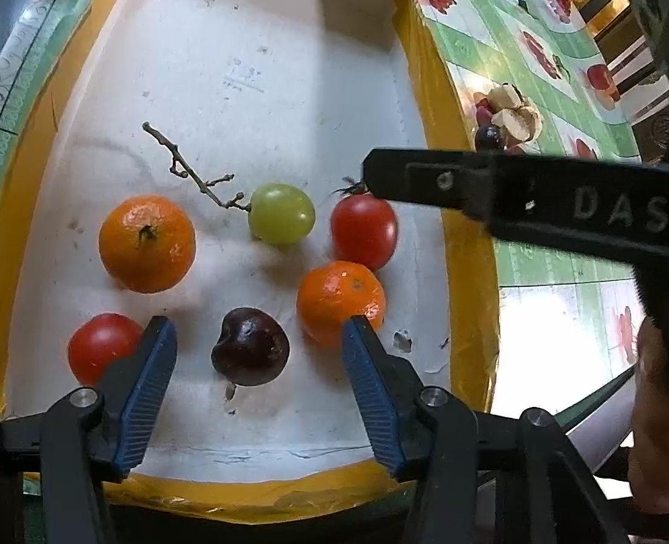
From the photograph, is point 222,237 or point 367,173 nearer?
point 367,173

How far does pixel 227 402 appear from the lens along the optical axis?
0.140 metres

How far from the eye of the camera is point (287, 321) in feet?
0.522

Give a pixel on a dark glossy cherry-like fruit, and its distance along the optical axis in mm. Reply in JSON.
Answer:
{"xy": [250, 346], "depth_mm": 129}

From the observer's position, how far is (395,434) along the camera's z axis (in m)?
0.077

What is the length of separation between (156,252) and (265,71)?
0.421 feet

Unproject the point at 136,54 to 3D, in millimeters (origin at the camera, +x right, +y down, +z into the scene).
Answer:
(-96, -110, 147)

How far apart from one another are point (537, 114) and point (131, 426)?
0.348 metres

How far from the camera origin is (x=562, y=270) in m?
0.277

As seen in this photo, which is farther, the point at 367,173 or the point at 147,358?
the point at 367,173

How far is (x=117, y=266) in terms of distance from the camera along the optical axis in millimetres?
109

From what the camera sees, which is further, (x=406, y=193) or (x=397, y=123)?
(x=397, y=123)

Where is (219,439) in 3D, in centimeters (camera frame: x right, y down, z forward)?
(-4.2, 6.7, 13.4)

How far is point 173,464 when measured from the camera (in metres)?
0.117

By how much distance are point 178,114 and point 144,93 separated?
0.068ft

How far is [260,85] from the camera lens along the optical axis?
0.591 ft

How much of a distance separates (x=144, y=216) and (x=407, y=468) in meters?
0.107

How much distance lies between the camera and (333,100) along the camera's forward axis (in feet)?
0.660
